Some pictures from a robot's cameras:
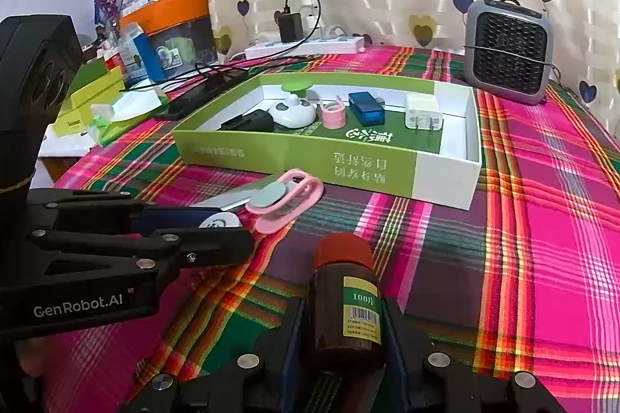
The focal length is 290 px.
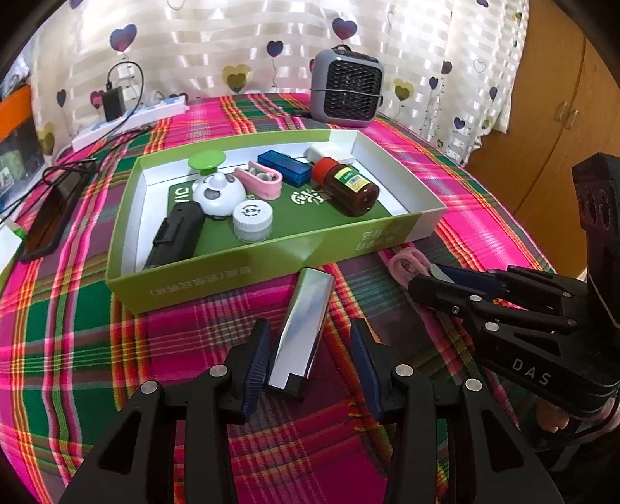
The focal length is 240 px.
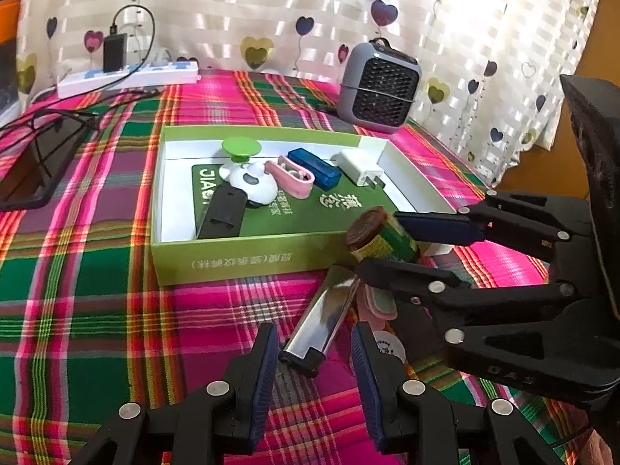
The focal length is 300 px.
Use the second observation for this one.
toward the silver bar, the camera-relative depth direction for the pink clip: closer
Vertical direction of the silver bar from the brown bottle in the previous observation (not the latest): down
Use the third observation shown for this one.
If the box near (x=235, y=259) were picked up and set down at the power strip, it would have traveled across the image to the left.
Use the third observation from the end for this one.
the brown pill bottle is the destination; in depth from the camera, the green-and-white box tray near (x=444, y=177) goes closer
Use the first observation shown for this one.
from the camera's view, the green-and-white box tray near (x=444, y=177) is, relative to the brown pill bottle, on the right.
